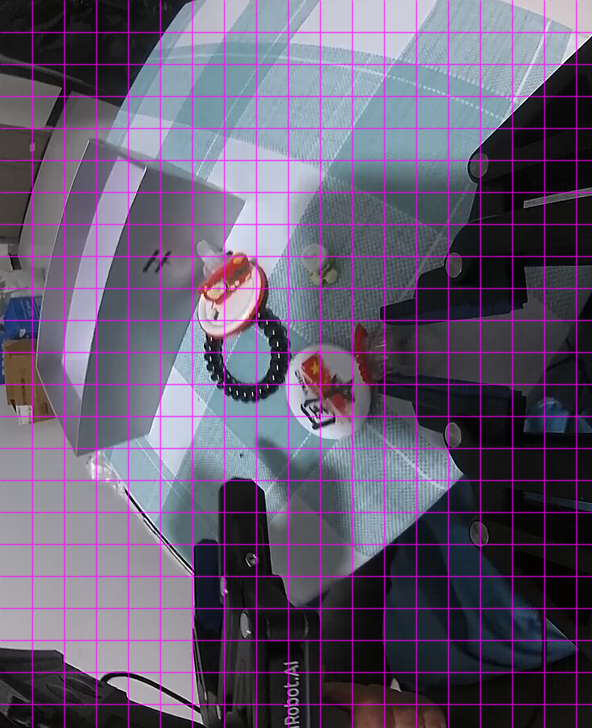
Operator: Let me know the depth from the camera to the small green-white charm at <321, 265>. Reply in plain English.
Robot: The depth is 13.0 centimeters.
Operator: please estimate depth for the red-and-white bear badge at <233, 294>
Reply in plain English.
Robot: Close to 15.6 centimeters.
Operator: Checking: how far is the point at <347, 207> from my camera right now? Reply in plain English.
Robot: Its depth is about 13.0 centimeters.
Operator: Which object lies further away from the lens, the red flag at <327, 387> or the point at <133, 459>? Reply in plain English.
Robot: Looks like the point at <133, 459>.
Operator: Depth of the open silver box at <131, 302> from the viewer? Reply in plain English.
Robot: Around 14.5 centimeters.
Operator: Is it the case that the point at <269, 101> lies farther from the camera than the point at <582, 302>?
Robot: yep
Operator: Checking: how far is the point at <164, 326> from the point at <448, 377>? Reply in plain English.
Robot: About 14.7 centimeters.
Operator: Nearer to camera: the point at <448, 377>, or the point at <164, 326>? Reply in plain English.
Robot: The point at <448, 377> is the nearer one.
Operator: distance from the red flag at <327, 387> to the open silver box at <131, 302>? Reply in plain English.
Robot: Around 10.2 centimeters.
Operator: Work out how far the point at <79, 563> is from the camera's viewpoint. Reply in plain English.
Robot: Close to 68.1 centimeters.
